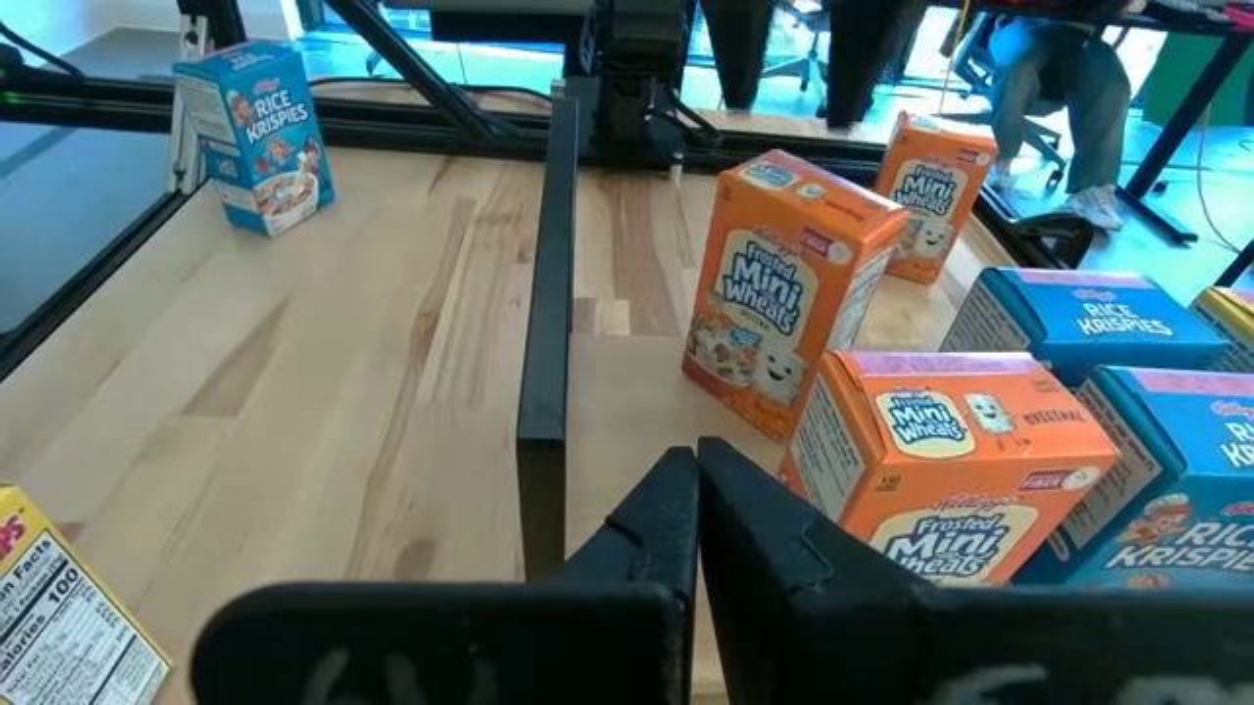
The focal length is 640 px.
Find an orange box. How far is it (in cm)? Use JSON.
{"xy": [951, 451], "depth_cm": 16.6}
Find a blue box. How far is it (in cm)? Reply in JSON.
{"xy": [1090, 320], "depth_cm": 22.0}
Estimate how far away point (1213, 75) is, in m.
2.619
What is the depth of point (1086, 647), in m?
0.036
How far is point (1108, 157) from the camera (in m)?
2.779
